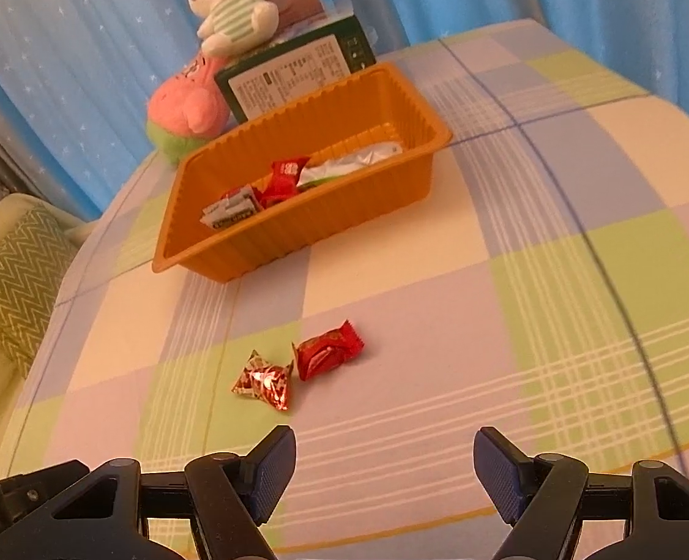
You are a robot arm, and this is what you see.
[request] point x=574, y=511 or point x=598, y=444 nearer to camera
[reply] The closer one is point x=574, y=511.
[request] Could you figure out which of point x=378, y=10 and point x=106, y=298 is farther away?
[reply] Point x=378, y=10, it's more distant.
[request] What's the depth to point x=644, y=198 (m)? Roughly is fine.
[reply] Estimated at 0.29 m.
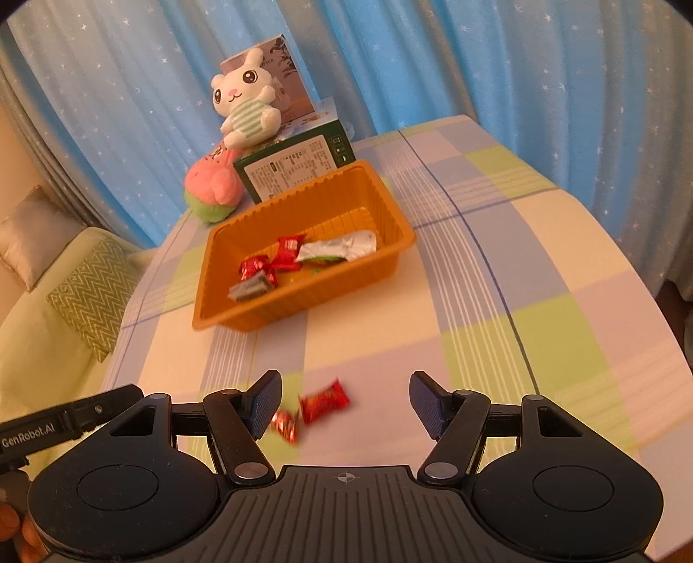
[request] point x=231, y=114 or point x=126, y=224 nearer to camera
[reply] The closer one is point x=231, y=114.
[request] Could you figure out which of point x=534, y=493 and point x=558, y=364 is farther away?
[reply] Point x=558, y=364, it's more distant.
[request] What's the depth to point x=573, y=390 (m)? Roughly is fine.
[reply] Estimated at 0.22 m.
